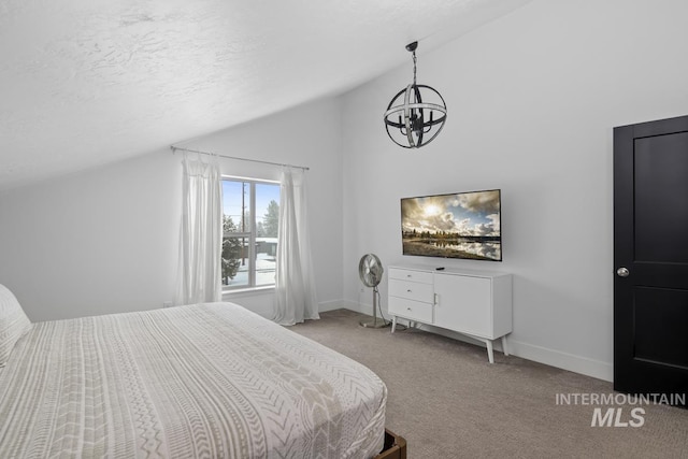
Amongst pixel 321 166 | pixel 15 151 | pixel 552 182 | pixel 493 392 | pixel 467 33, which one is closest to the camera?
pixel 15 151

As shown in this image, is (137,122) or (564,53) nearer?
(137,122)

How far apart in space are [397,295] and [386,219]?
1.16 meters

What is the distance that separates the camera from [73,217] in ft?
11.1

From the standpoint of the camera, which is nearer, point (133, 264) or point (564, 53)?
point (564, 53)

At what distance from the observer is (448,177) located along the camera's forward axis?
4.03 meters

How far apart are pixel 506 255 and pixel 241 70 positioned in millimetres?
2938

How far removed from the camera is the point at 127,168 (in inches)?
144

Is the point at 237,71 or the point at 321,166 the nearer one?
the point at 237,71

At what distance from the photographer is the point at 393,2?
2.07 m

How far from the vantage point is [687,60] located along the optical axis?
8.20 ft

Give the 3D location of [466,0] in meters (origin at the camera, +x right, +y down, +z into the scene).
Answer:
(0.94, -1.76, 2.67)

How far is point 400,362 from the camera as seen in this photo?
3.27m

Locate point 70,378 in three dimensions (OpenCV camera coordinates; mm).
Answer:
(-1110, 606, 1411)

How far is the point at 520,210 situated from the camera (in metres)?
3.41

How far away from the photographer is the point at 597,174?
2.91m

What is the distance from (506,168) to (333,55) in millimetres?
2088

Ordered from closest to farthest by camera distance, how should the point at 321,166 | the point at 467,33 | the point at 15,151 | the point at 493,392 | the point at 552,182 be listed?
the point at 15,151
the point at 493,392
the point at 552,182
the point at 467,33
the point at 321,166

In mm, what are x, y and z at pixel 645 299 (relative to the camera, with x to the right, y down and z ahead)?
(2191, 508, 2527)

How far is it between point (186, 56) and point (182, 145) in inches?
107

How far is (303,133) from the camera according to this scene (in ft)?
16.5

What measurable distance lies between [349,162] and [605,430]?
419 centimetres

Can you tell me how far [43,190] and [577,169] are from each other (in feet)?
15.9
